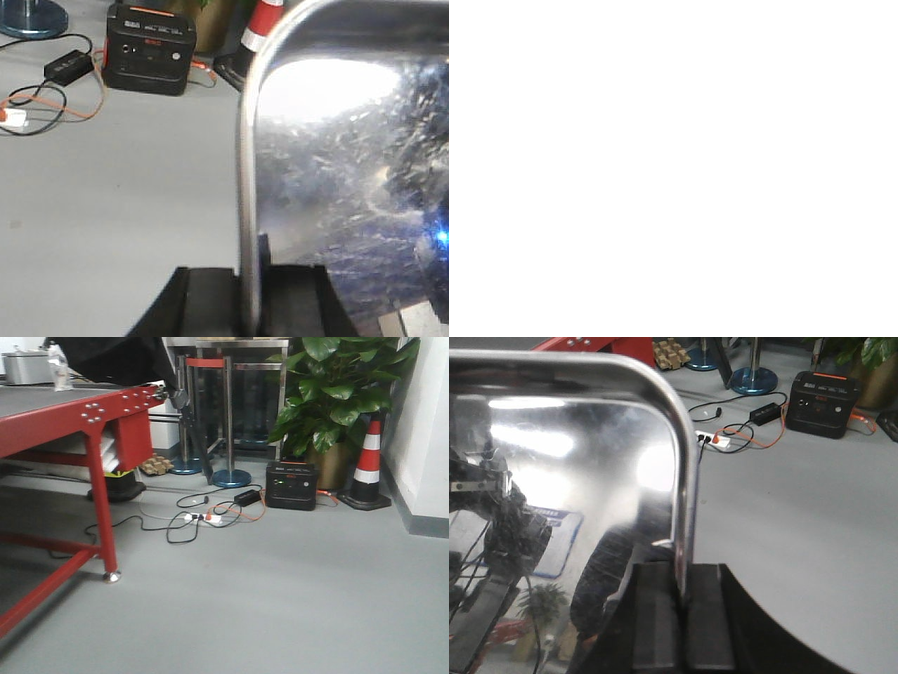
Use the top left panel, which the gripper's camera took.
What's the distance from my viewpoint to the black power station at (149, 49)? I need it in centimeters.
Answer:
Approximately 181.7 centimeters.
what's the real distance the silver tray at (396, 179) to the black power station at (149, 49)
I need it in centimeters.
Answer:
Approximately 169.5 centimeters.
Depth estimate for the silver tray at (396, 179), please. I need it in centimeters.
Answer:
Approximately 19.3 centimeters.
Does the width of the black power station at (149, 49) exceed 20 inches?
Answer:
No.
